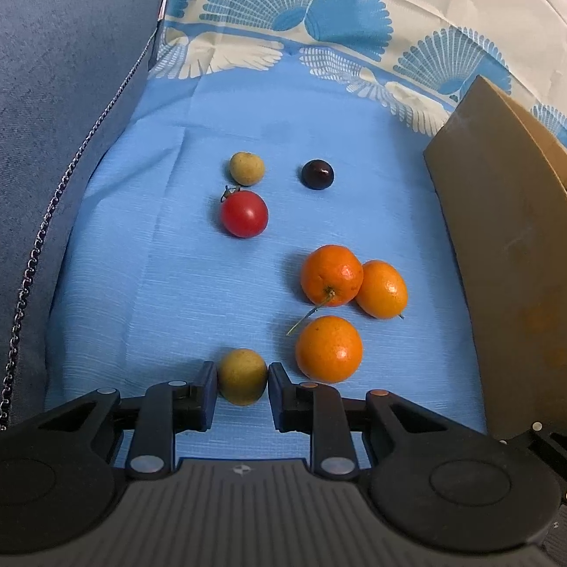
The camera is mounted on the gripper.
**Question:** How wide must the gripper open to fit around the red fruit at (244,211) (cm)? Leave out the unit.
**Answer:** 3.1

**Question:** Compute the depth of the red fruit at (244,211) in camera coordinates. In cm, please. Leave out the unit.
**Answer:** 20.4

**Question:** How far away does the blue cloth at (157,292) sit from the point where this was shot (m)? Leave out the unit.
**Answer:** 0.187

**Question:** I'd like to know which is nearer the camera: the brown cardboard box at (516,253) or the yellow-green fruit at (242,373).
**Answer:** yellow-green fruit

